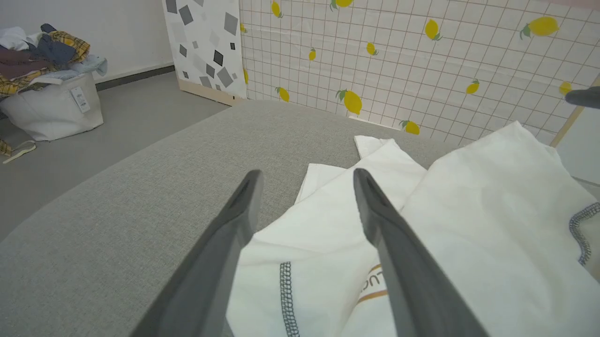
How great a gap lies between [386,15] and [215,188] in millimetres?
790

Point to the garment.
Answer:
(469,210)

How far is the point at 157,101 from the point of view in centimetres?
131.2

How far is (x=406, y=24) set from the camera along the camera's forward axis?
72.7 cm

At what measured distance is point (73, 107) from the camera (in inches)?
36.99

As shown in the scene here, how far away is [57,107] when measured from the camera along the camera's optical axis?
898 millimetres

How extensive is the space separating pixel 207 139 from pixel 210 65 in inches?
39.92

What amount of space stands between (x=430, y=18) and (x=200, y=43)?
1.029m

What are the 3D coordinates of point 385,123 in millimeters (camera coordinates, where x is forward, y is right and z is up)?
(918, 349, 147)

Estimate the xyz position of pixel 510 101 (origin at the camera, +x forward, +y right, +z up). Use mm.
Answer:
(689, 658, 182)

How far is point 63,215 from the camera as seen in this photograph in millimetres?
240

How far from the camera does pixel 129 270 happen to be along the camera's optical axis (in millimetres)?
196

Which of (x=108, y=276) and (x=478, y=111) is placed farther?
(x=478, y=111)

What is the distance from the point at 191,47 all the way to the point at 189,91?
0.277m

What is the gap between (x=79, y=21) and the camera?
1177 millimetres

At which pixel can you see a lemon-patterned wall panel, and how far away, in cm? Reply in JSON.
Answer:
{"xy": [422, 56], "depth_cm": 74.9}

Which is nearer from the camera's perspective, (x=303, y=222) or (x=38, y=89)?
(x=303, y=222)

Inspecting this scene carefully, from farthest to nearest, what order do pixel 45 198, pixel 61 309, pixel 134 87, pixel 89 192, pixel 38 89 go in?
1. pixel 134 87
2. pixel 38 89
3. pixel 45 198
4. pixel 89 192
5. pixel 61 309

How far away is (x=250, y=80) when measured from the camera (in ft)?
3.751
